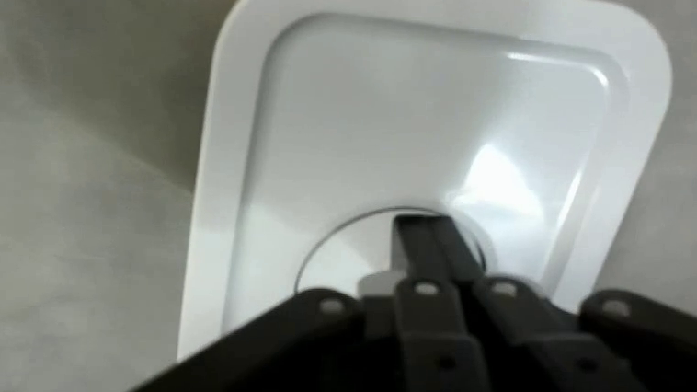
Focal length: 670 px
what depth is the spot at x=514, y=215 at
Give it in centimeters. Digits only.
17.5
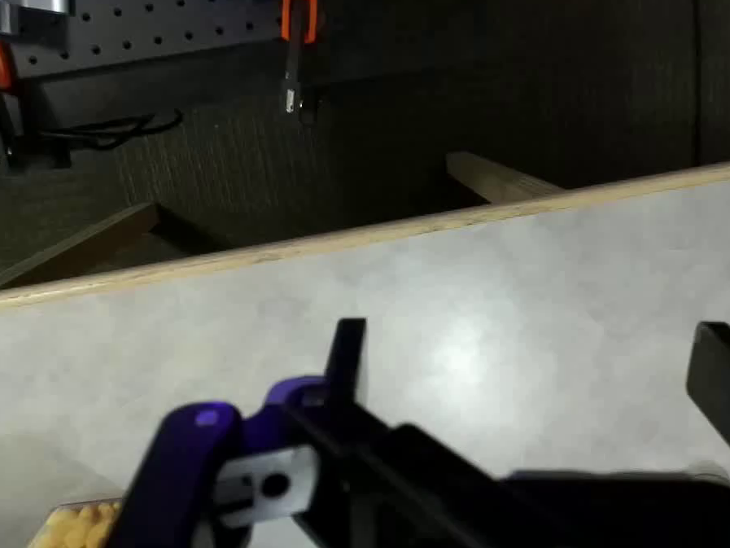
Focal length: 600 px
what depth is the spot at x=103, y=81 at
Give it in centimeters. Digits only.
54.8
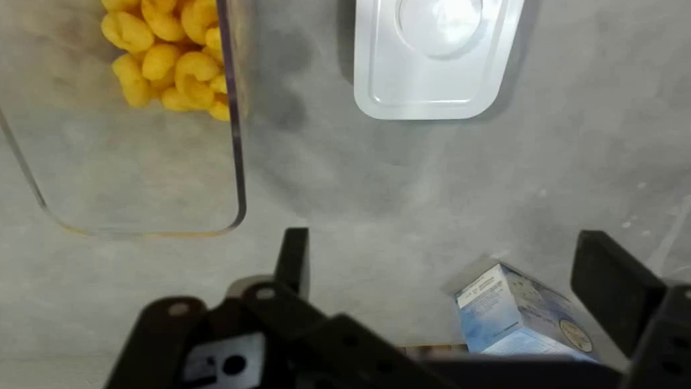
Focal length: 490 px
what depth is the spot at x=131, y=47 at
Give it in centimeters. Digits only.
32.3
